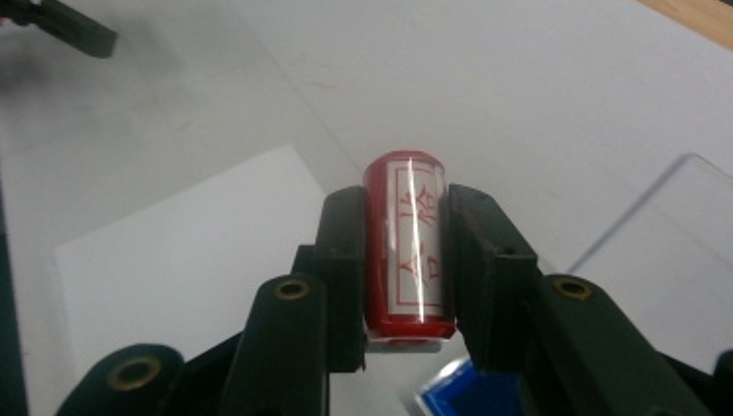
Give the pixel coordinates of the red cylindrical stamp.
(404, 248)
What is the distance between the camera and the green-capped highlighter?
The camera can't see the green-capped highlighter from here.
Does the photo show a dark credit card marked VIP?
no
